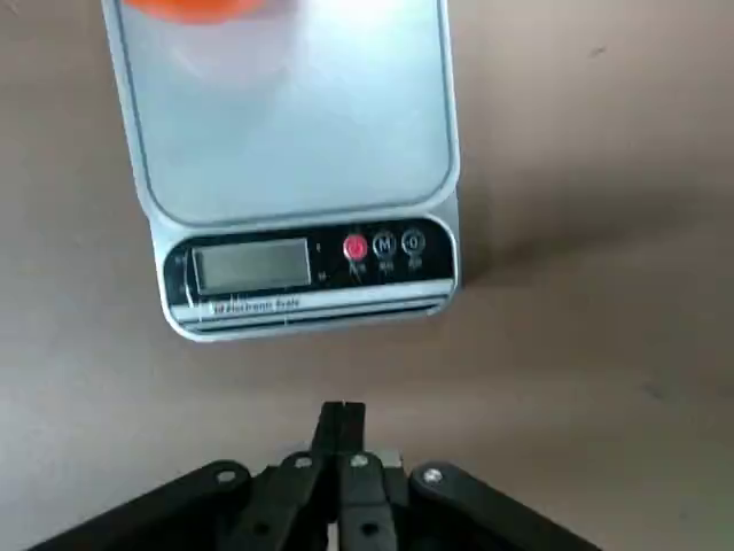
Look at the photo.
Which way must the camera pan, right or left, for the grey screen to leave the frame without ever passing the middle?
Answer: Right
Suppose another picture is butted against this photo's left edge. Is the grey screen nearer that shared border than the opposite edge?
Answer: Yes
